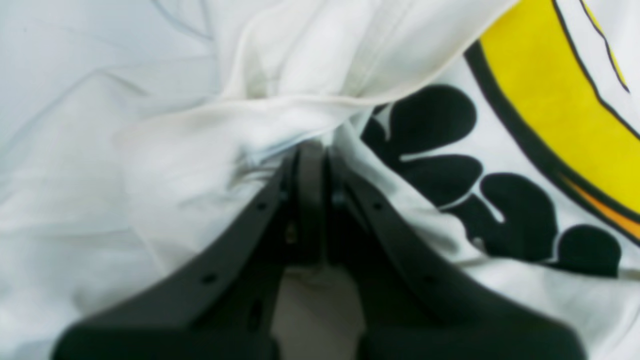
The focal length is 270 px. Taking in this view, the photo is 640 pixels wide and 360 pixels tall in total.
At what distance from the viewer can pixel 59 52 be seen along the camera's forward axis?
15.3cm

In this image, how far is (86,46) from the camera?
15.4 centimetres

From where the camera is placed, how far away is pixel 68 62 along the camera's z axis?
153 millimetres

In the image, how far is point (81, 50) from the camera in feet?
0.503

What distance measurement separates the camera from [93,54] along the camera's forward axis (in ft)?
0.504

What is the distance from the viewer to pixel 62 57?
15.3cm
